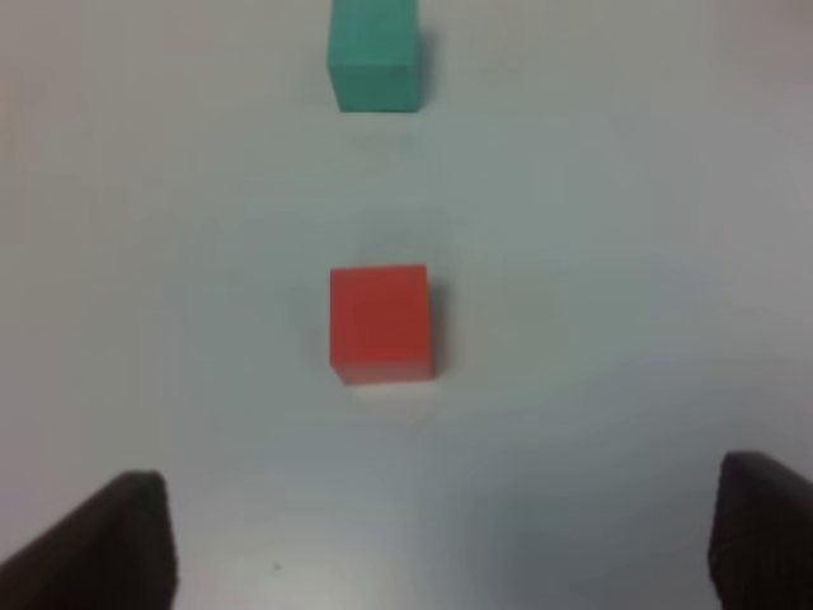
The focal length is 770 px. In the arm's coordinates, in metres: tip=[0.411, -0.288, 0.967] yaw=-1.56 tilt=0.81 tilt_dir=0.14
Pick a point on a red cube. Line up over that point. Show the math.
Red cube: pixel (379, 322)
Going straight down, the gripper lands at: (465, 583)
Offset right in the image ≈ -0.029 m
Offset up in the image ≈ 0.093 m
Image right, in the arm's axes = (cos(yaw), sin(yaw)) = (cos(-1.56), sin(-1.56)) = (0.011, -1.000)
Image up, in the arm's axes = (-sin(yaw), cos(yaw)) = (1.000, 0.011)
Move = offset right · image right + offset up · image up = -0.029 · (0.011, -1.000) + 0.093 · (1.000, 0.011) = (0.093, 0.030) m
Target = tip + move = (0.411, -0.288) + (0.093, 0.030) = (0.504, -0.258) m
Distance to move = √(0.093² + 0.030²) = 0.098 m
Lined up before moving (within 0.02 m)? 0.098 ≥ 0.02, so no
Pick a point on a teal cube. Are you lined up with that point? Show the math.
Teal cube: pixel (375, 54)
Going straight down, the gripper lands at: (465, 583)
Offset right in the image ≈ -0.033 m
Offset up in the image ≈ 0.228 m
Image right, in the arm's axes = (cos(yaw), sin(yaw)) = (cos(-1.56), sin(-1.56)) = (0.011, -1.000)
Image up, in the arm's axes = (-sin(yaw), cos(yaw)) = (1.000, 0.011)
Move = offset right · image right + offset up · image up = -0.033 · (0.011, -1.000) + 0.228 · (1.000, 0.011) = (0.228, 0.036) m
Target = tip + move = (0.411, -0.288) + (0.228, 0.036) = (0.639, -0.252) m
Distance to move = √(0.228² + 0.036²) = 0.231 m
Lined up (within 0.02 m)? 0.231 ≥ 0.02, so no
